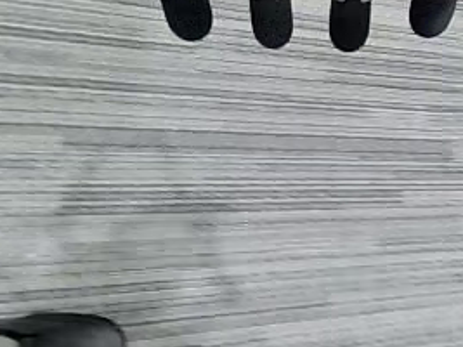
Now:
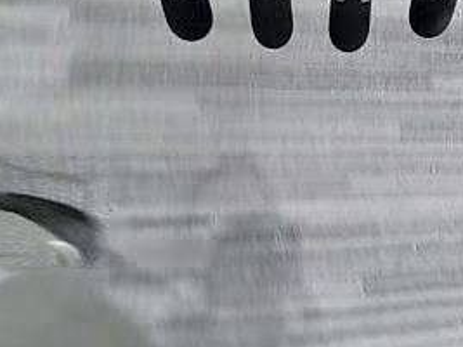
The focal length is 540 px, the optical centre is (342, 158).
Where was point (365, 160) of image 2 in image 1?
[346, 281]
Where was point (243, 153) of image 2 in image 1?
[235, 281]
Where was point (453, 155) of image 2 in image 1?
[423, 272]
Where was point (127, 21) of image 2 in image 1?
[125, 156]
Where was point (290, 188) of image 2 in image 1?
[278, 313]
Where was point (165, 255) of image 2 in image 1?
out of view
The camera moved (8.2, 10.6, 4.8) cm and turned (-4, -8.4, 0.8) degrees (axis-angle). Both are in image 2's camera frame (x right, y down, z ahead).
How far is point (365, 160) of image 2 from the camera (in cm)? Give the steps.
In image 1: (346, 281)
Lens distortion: small
With the camera's turn undone = (346, 281) rotated by (4, 8.4, -0.8) degrees = (427, 242)
Shift in y = 242 - 160 = 82 px
Pixels from centre = 242 - 158 = 84 px
Depth = (focal length * move down - pixels from centre * move ahead) / shift = (540 * 10.6 - 84 * 4.8) / 82 = (5724 - 403.2) / 82 = 5320.8 / 82 = 64.9 cm
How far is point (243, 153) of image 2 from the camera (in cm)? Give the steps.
In image 1: (235, 281)
Lens distortion: small
With the camera's turn undone = (235, 281) rotated by (4, 8.4, -0.8) degrees = (318, 241)
Shift in y = 241 - 153 = 88 px
Pixels from centre = 241 - 158 = 83 px
Depth = (focal length * move down - pixels from centre * move ahead) / shift = (540 * 10.6 - 83 * 4.8) / 88 = (5724 - 398.4) / 88 = 5325.6 / 88 = 60.5 cm
